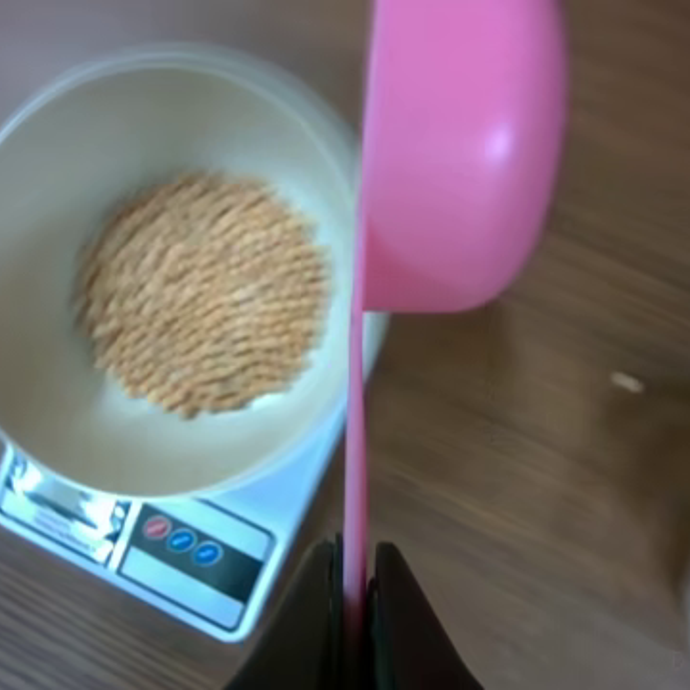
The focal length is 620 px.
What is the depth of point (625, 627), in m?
0.296
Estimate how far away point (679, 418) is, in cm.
30.1
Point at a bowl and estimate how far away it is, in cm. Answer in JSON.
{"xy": [167, 112], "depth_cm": 26.4}
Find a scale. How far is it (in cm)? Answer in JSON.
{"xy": [190, 552], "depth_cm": 30.3}
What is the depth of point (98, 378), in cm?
27.9
